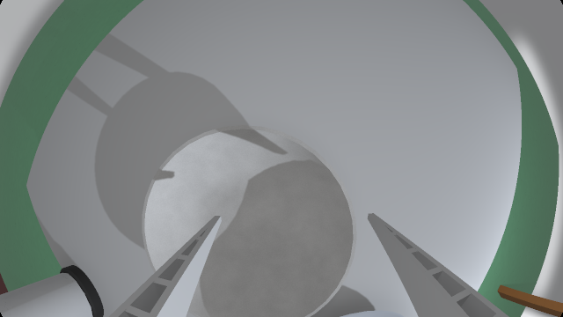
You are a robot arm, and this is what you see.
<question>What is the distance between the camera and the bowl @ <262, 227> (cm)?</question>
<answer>It's 16.5 centimetres away.</answer>
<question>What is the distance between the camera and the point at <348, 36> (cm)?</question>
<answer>It's 20.3 centimetres away.</answer>
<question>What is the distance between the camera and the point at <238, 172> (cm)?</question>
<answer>It's 16.6 centimetres away.</answer>
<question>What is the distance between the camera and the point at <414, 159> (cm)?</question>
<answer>It's 18.5 centimetres away.</answer>
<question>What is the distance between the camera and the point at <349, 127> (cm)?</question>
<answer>It's 18.6 centimetres away.</answer>
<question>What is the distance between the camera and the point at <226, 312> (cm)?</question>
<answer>It's 13.1 centimetres away.</answer>
